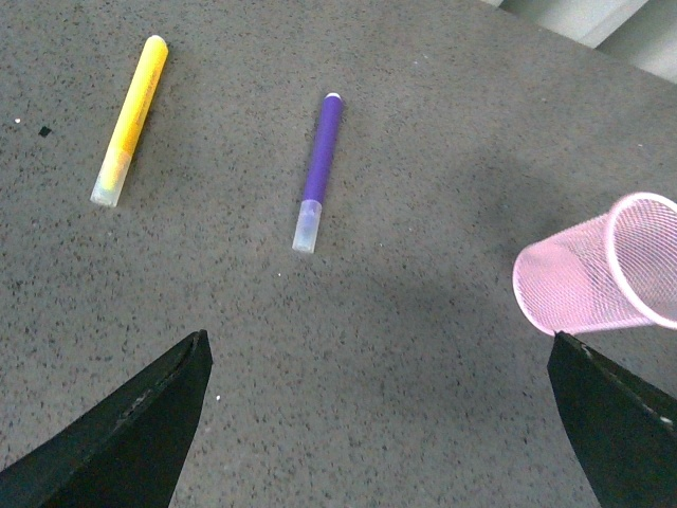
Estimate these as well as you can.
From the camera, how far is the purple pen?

The depth is 309mm.

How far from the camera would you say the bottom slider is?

I don't see the bottom slider anywhere in the frame.

